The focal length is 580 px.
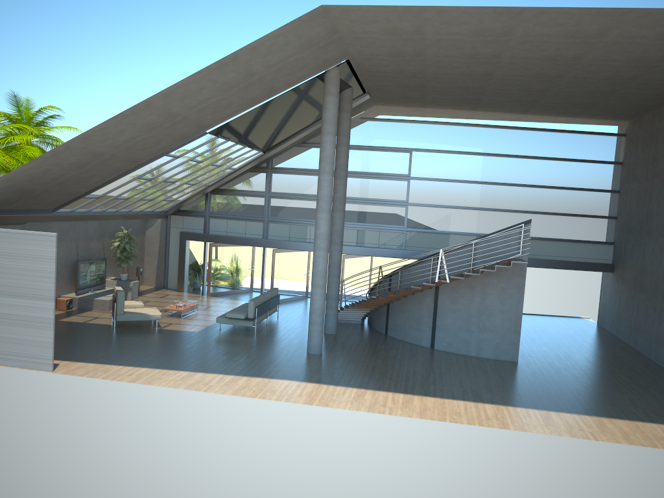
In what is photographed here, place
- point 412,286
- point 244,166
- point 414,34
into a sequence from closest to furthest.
point 414,34
point 412,286
point 244,166

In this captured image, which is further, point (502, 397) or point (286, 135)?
point (286, 135)

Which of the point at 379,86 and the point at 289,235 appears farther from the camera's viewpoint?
the point at 289,235

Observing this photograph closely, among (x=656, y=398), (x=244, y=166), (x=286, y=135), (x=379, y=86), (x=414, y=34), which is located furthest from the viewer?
(x=244, y=166)

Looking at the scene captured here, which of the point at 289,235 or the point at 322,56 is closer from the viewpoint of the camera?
the point at 322,56

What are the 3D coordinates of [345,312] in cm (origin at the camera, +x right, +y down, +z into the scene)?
(42, 194, 1747)

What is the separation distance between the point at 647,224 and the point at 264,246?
12.2 metres

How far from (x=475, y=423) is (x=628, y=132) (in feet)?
44.9

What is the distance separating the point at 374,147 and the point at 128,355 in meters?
10.9

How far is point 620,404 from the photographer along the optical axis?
1176 centimetres

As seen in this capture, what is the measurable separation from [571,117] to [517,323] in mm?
8655

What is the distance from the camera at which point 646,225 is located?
1707 cm

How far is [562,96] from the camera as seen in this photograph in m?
16.2

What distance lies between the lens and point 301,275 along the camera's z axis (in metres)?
21.7

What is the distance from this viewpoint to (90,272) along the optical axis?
60.0 ft

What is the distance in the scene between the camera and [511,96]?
54.7 feet

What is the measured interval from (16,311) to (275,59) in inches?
284

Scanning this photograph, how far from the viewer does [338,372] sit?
12679mm

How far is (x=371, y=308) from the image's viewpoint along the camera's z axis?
55.9ft

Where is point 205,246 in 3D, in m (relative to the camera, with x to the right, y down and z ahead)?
(-4.71, -0.08, 21.49)

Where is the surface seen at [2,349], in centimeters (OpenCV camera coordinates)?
(-663, 203, 1156)

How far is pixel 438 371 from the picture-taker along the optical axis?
13.3 m

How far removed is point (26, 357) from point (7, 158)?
10842 mm
